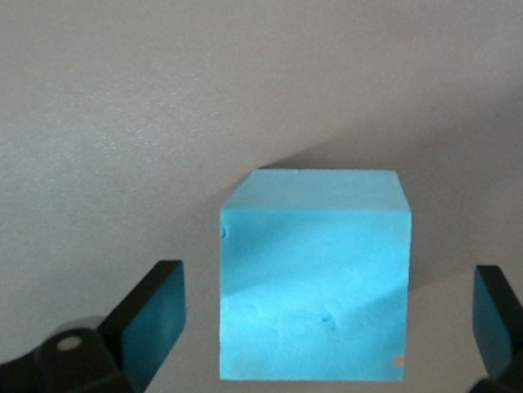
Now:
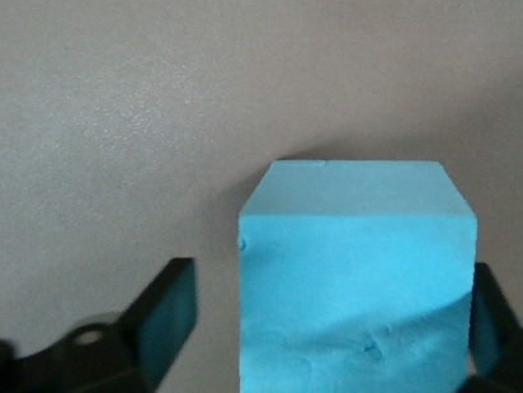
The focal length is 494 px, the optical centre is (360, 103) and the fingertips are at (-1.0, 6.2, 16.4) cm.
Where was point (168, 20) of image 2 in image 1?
[167, 50]
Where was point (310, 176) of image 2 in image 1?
[282, 181]
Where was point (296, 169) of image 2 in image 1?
[272, 176]
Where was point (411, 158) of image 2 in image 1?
[372, 167]
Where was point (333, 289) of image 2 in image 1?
[296, 270]
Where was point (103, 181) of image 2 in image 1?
[109, 186]
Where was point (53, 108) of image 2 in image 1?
[69, 124]
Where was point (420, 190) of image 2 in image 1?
[372, 192]
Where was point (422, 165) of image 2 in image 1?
[379, 173]
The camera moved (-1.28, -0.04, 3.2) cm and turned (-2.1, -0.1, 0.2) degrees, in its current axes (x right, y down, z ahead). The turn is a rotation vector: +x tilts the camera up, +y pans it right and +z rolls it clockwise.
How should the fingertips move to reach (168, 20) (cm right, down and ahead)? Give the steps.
Match in image 1: (167, 50)
Lens distortion: small
Corrected for the turn = (167, 50) rotated by (2.1, 0.1, -0.2) degrees = (167, 32)
Parallax in y = 32 − 20 = 12 px
Pixels from centre = 32 − 103 = -71 px
Depth = (focal length × move down − pixels from centre × move ahead) ÷ parallax = (494 × (-0.04) − (-71) × 3.2) ÷ 12 = (-19.76 − (-227.2)) ÷ 12 = 207.44 ÷ 12 = 17.3 cm
Right of the camera = (x − centre x) × depth ÷ focal length = (168 − 360) × 17.3 ÷ 494 = -6.7 cm
Down from the camera = (y − centre y) × depth ÷ focal length = (20 − 103) × 17.3 ÷ 494 = -2.9 cm
From the fingertips = (right, down, depth) − fingertips = (-6.7, -2.9, 17.3) − (-1.0, 6.2, 16.4) = (-5.7, -9.1, 0.9) cm
Is that point where the fingertips would close? no
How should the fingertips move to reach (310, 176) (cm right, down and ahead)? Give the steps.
Match in image 1: (282, 181)
Lens distortion: small
Corrected for the turn = (282, 181) rotated by (2.1, 0.1, -0.2) degrees = (284, 163)
Parallax in x = 284 − 310 = -26 px
Pixels from centre = 284 − 360 = -76 px
Depth = (focal length × move right − pixels from centre × move ahead) ÷ parallax = (494 × (-1.28) − (-76) × 3.2) ÷ (-26) = (-632.32 − (-243.2)) ÷ (-26) = -389.12 ÷ (-26) = 15.0 cm
Right of the camera = (x − centre x) × depth ÷ focal length = (310 − 360) × 15.0 ÷ 494 = -1.5 cm
Down from the camera = (y − centre y) × depth ÷ focal length = (176 − 103) × 15.0 ÷ 494 = 2.2 cm
From the fingertips = (right, down, depth) − fingertips = (-1.5, 2.2, 15.0) − (-1.0, 6.2, 16.4) = (-0.5, -4.0, -1.4) cm
Is that point where the fingertips would close? no
